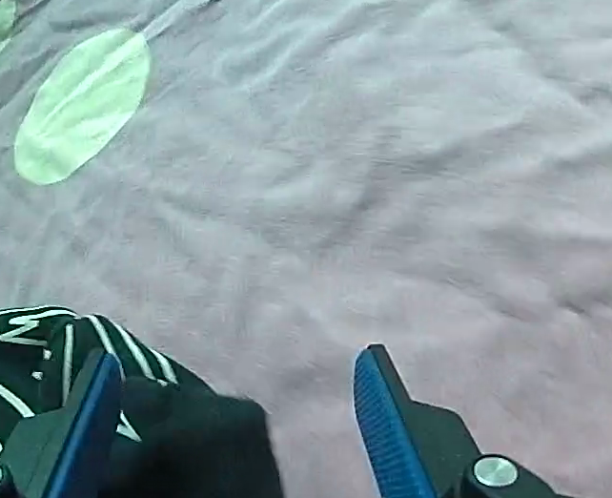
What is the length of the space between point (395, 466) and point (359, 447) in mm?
76

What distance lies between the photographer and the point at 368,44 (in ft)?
0.707

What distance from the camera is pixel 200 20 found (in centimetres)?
26.8

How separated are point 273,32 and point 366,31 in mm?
46

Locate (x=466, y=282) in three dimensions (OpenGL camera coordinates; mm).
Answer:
(47, -10, -167)

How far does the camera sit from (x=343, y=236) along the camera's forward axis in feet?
0.639

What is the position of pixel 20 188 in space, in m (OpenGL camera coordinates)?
(-0.156, 0.033, -0.294)

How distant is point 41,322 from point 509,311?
17.4 cm

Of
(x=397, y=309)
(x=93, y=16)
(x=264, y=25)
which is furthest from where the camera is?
(x=93, y=16)

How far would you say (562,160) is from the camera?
164 mm

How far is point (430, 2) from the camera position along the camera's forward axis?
8.06 inches

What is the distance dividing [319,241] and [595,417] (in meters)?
0.106

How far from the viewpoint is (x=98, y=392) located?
10.1 centimetres

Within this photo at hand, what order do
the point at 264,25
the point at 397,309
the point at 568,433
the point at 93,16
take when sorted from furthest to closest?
the point at 93,16 → the point at 264,25 → the point at 397,309 → the point at 568,433

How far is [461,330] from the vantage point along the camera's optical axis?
0.163m

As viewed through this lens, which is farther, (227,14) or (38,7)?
(38,7)

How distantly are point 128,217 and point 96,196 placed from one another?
26mm

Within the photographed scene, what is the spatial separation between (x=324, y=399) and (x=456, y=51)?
0.125 metres

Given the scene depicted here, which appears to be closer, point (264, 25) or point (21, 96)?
point (264, 25)

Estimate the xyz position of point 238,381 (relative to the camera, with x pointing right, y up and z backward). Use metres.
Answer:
(-0.022, -0.044, -0.193)

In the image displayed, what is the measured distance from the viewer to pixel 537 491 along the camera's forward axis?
76 mm

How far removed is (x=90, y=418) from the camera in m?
0.094

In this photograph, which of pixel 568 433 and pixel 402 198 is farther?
pixel 402 198
